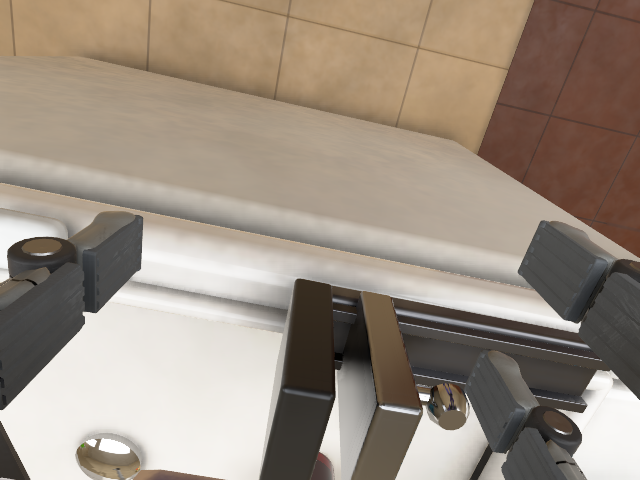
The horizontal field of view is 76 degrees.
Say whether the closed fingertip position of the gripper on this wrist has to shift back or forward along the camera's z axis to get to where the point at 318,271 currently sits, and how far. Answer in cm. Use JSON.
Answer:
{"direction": "forward", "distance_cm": 12.1}

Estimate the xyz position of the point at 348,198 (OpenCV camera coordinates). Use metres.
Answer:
(0.028, -0.041, 0.409)

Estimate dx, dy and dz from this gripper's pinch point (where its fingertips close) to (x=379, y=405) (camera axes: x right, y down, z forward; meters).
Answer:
(0.022, 0.054, 0.021)

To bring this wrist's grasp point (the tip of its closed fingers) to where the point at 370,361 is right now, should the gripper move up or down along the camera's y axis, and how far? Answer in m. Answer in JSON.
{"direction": "down", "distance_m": 0.043}

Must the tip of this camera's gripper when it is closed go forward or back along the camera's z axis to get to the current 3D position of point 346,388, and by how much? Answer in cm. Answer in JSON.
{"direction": "forward", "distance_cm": 8.5}

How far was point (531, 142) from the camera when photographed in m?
1.08

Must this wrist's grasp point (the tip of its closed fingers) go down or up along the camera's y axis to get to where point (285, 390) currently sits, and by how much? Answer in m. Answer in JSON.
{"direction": "down", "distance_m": 0.046}

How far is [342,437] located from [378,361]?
58 millimetres

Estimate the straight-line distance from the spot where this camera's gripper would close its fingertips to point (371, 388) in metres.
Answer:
0.07

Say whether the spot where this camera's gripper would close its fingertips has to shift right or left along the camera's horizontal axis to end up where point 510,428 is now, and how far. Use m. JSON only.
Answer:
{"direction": "right", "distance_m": 0.060}

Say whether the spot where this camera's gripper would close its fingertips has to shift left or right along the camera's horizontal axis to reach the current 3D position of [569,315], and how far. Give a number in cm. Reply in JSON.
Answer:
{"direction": "right", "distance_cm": 6.8}

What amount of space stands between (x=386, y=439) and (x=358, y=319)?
2.93 inches

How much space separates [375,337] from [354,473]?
61 millimetres

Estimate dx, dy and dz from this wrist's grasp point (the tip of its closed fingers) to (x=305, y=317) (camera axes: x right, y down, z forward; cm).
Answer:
(-0.9, 2.6, 6.2)

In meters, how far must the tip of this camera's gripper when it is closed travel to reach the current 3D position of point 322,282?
0.12

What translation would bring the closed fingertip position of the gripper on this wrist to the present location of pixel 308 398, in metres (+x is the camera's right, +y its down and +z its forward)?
(-0.007, 0.050, 0.018)

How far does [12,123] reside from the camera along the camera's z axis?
1.300ft

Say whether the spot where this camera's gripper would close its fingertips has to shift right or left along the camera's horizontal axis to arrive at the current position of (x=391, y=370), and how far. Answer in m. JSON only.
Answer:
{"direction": "right", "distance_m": 0.030}

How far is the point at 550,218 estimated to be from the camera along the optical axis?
0.51 metres

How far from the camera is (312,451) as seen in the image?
0.577ft
